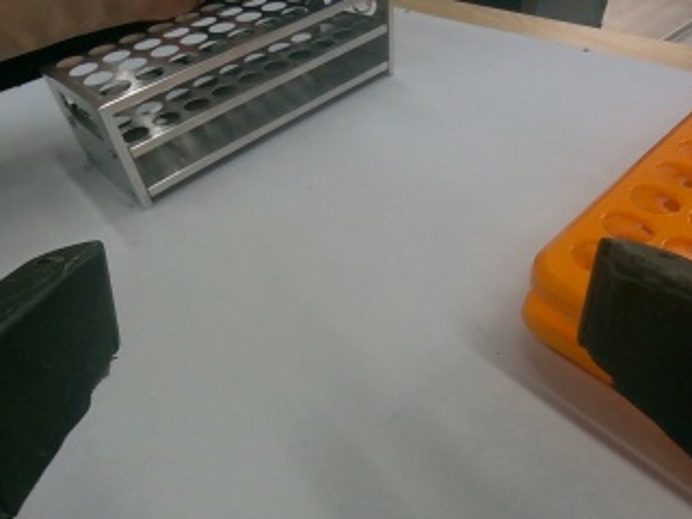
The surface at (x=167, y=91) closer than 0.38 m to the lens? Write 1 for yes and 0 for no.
1
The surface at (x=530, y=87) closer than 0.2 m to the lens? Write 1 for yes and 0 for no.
0
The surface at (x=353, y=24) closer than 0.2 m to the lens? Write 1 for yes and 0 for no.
0
